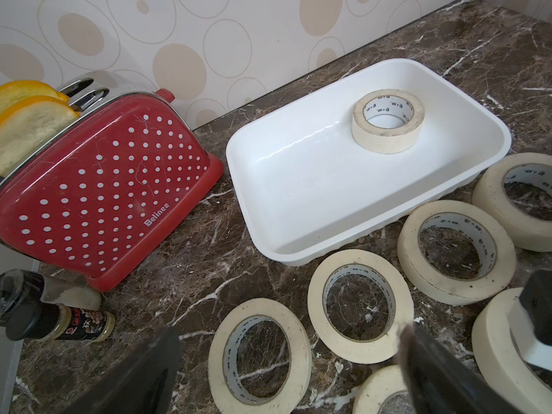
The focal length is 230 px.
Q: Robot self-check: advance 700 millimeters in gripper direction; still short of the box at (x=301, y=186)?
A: nope
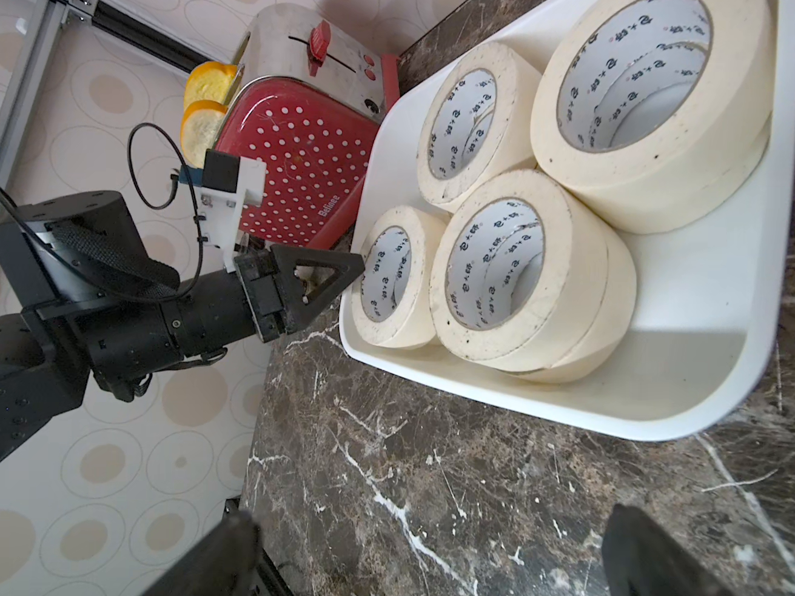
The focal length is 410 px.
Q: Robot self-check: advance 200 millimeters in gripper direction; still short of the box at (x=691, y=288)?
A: nope
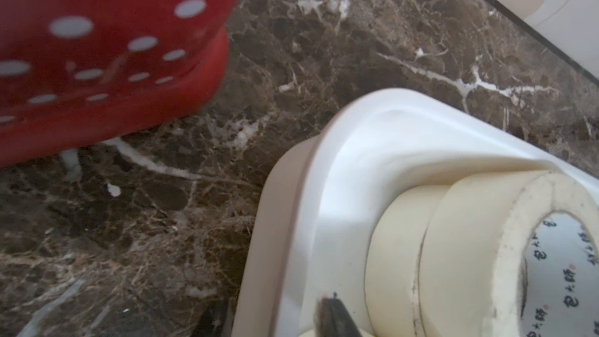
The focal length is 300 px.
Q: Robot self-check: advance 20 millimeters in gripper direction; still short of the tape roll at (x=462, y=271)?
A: yep
